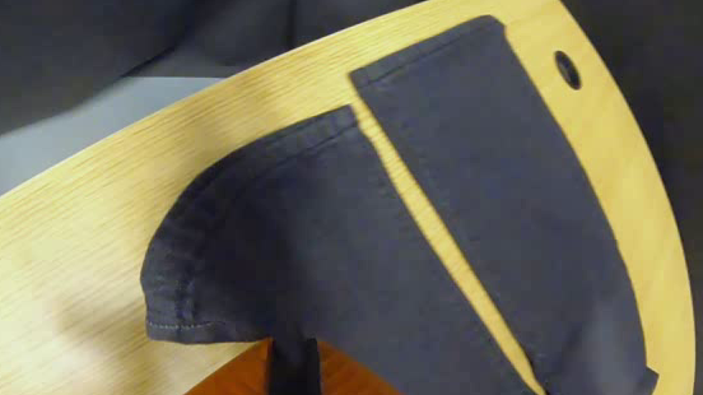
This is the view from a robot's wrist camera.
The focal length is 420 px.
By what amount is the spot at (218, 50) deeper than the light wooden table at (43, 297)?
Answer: 74.3cm
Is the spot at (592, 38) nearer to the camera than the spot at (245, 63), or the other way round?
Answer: The spot at (592, 38)
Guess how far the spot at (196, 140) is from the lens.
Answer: 18.2cm
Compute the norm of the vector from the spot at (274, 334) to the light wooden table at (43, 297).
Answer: 10.6cm
